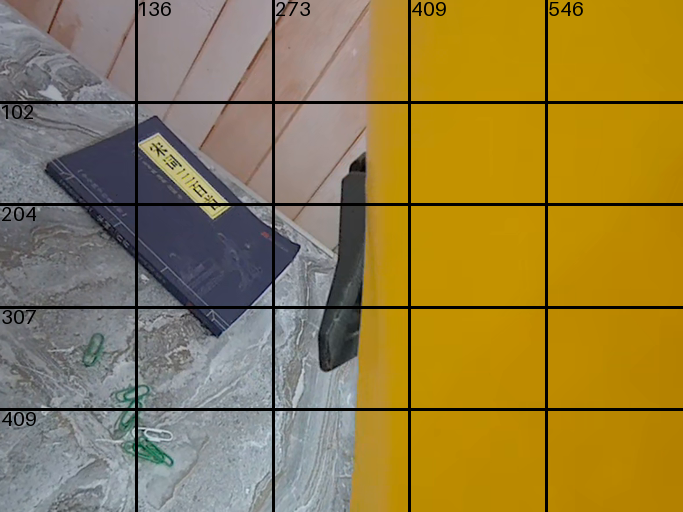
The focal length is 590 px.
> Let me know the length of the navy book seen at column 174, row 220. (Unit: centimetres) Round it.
Roughly 18 cm.
